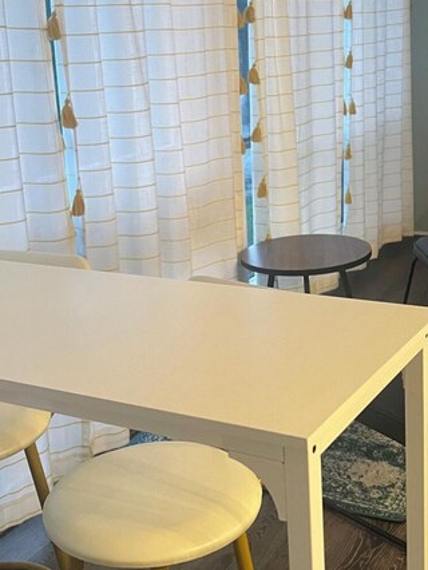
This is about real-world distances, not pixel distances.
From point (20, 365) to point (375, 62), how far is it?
4123 mm

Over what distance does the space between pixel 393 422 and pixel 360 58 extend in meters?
3.03

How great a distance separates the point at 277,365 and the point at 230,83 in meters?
2.48

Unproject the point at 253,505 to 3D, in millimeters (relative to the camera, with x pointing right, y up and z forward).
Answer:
(67, -368, 1458)

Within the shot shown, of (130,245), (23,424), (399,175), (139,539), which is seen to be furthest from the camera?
(399,175)

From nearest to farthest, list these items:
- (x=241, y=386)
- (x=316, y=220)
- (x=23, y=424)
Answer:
(x=241, y=386) → (x=23, y=424) → (x=316, y=220)

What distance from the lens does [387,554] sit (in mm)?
2327

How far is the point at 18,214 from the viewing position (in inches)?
98.0

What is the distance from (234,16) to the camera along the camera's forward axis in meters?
3.46

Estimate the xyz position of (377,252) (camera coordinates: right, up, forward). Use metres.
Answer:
(1.00, 0.20, 5.18)

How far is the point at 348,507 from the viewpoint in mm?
2550

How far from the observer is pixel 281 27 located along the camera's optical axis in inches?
148

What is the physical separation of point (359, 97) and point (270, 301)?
11.6 feet

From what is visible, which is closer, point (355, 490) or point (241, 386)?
point (241, 386)

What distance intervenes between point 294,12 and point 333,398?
328 centimetres

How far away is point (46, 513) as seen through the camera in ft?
4.88

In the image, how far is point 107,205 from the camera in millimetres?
2810

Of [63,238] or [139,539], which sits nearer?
[139,539]

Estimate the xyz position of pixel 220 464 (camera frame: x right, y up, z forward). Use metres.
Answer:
(0.01, -0.32, 1.56)

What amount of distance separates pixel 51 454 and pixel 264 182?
1.67 m

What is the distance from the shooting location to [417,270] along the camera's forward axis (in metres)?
4.94

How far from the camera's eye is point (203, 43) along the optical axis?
10.7ft
